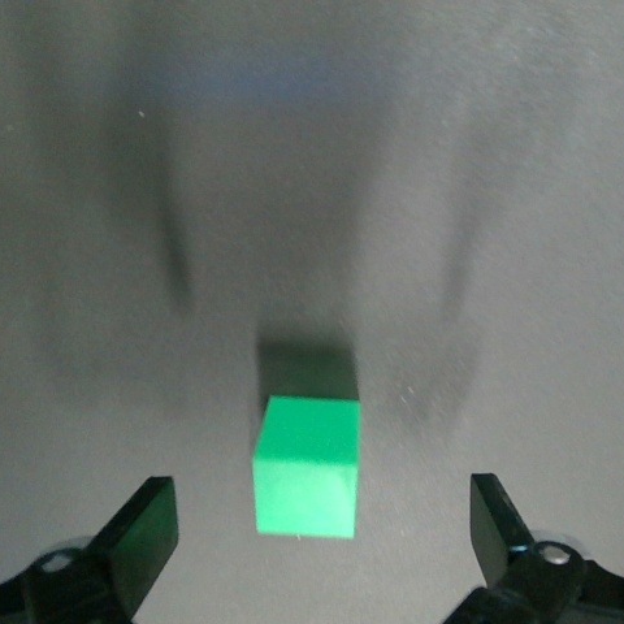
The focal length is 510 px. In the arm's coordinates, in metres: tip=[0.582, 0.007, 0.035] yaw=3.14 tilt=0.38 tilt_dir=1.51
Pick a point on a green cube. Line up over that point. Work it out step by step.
Green cube: pixel (310, 467)
Where the gripper would land: (325, 496)
Error right in the image ≈ -0.005 m
Error up in the image ≈ 0.013 m
Image right, in the arm's axes = (cos(yaw), sin(yaw)) = (cos(3.14), sin(3.14)) = (-1.000, 0.002)
Image up, in the arm's axes = (-sin(yaw), cos(yaw)) = (-0.002, -1.000)
Move = error right * image right + error up * image up = -0.005 * (-1.000, 0.002) + 0.013 * (-0.002, -1.000) = (0.005, -0.013) m
New position = tip + move = (0.582, 0.007) + (0.005, -0.013) = (0.587, -0.006) m
Length of the move = sqrt(0.005^2 + (-0.013)^2) = 0.014 m
Lined up already (within 0.02 m)? 0.014 < 0.02, so yes
